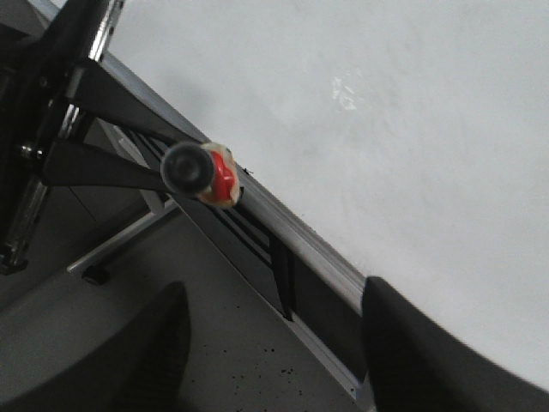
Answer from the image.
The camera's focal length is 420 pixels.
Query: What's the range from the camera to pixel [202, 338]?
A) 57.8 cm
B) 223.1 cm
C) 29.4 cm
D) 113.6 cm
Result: D) 113.6 cm
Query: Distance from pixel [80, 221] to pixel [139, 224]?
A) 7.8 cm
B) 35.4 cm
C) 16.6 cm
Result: C) 16.6 cm
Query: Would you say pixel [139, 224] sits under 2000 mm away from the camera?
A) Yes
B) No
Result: A) Yes
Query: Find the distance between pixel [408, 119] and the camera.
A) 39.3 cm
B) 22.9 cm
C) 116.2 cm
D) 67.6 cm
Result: B) 22.9 cm
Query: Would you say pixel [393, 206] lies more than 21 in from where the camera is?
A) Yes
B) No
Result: B) No
